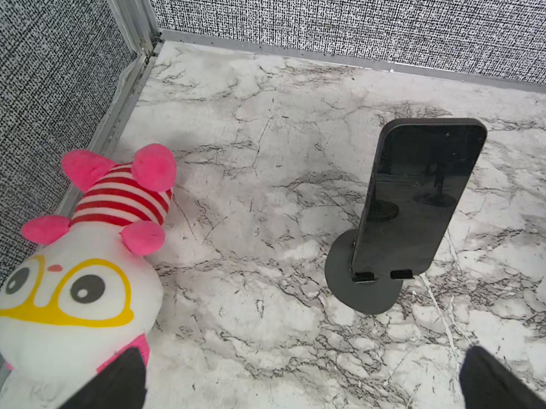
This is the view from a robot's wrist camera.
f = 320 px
**Gripper shoves the plush toy sideways, camera view: which way does it go, right or left?**
left

**If the plush toy and the glossy black phone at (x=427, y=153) traded places, would the glossy black phone end up to the right or left of the plush toy?**
left

**Which of the glossy black phone or the plush toy sits with a smaller gap to the image's upper border?**
the glossy black phone

**Cutting away the image from the top down, is the plush toy gone before the glossy black phone?**
no

**Seen from the wrist camera, if the arm fetches the glossy black phone and brings it back to the gripper's starting point, is the trip out a move to the left?**
no

